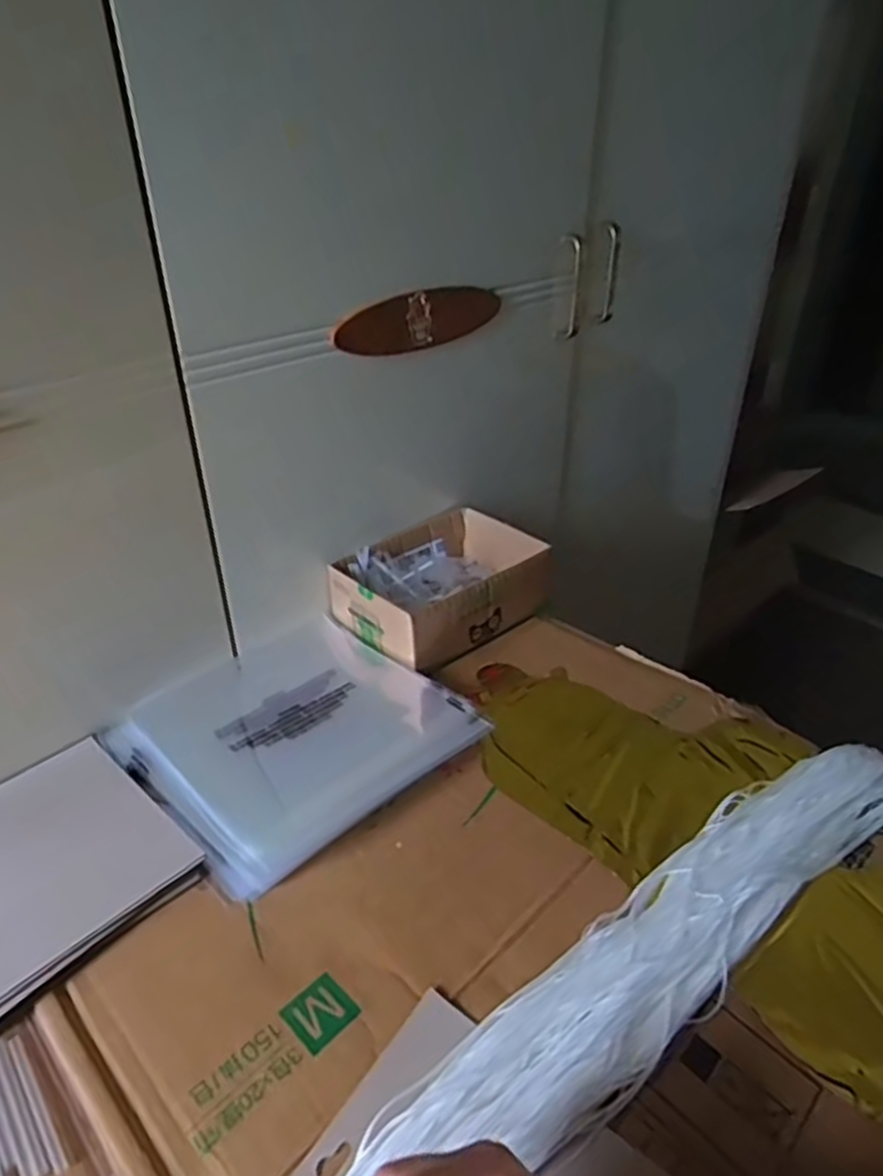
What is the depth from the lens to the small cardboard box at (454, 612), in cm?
71.5
